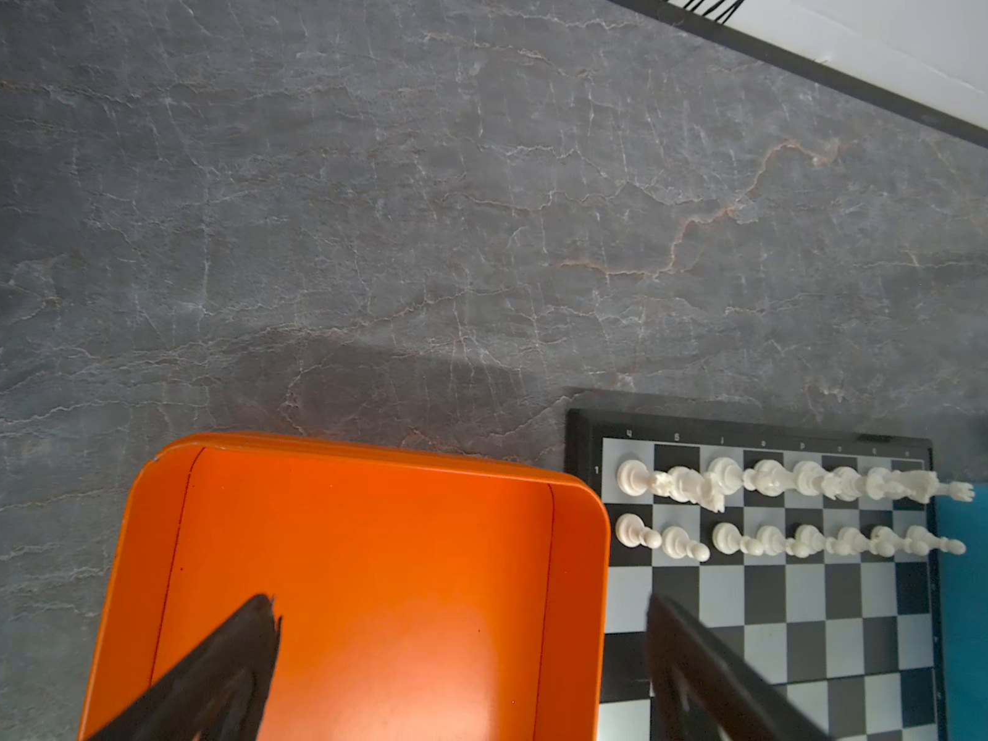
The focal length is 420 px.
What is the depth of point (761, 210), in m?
0.293
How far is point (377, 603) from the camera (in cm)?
20.4
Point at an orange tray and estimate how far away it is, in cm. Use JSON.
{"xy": [431, 564], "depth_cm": 21.2}
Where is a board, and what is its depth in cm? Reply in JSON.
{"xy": [831, 623], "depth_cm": 25.7}
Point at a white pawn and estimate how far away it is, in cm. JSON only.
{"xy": [678, 546], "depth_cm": 22.5}
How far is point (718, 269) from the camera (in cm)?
27.9
